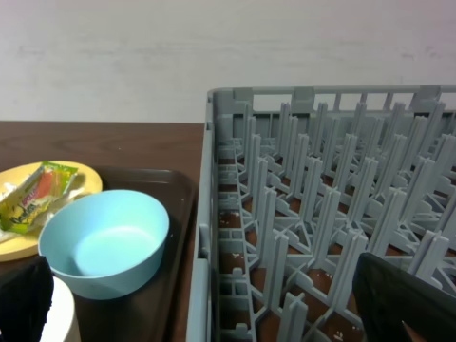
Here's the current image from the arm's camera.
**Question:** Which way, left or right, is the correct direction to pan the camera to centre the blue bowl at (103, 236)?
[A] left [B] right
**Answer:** [A]

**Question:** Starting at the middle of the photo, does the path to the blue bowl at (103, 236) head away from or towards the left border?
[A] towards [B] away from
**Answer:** [A]

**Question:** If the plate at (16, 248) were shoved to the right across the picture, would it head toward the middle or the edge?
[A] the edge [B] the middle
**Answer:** [B]

